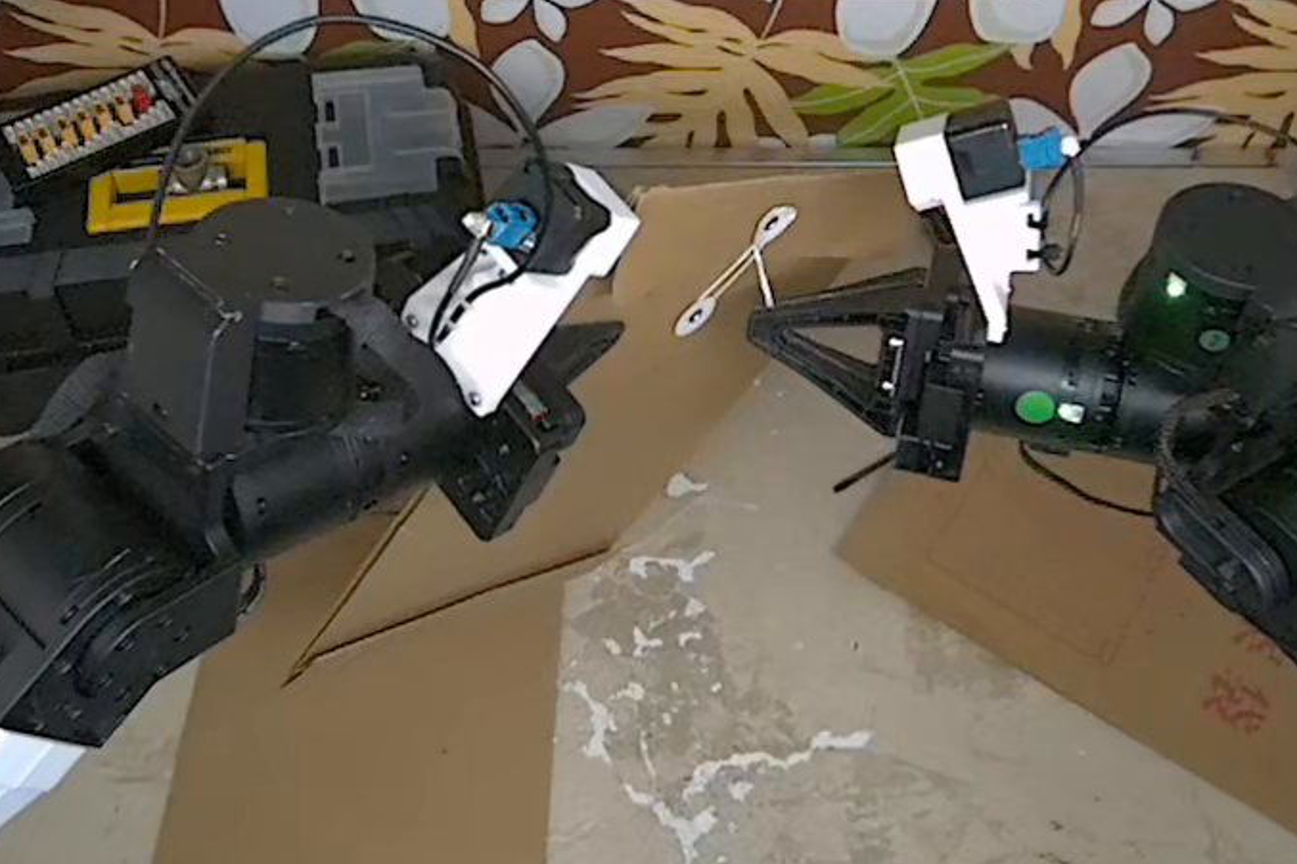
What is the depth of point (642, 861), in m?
0.86
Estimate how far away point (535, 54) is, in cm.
118.8
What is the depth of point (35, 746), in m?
0.41
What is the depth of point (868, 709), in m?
0.92
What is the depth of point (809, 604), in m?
0.97
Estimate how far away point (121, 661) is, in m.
0.41
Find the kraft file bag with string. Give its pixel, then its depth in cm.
(345, 853), 86.0 cm
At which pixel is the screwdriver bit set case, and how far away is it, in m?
(41, 138), 0.960 m
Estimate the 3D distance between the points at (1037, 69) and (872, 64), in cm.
13.9
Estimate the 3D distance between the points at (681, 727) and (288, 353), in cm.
57.6
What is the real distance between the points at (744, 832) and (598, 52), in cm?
62.7
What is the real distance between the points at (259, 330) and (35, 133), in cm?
63.1
